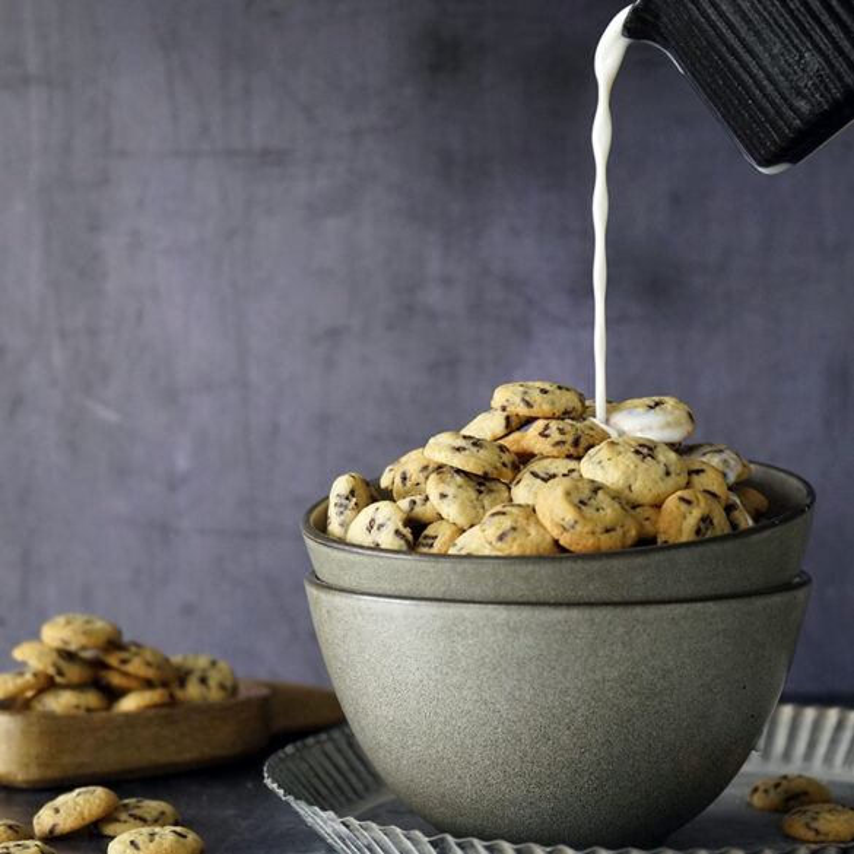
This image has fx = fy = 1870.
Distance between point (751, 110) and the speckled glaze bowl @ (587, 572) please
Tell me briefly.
~14.6 cm
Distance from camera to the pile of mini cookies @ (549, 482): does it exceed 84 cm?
no
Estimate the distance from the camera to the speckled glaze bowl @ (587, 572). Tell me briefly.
Its depth is about 49.0 cm.
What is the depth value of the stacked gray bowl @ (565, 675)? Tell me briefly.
About 49.6 cm.
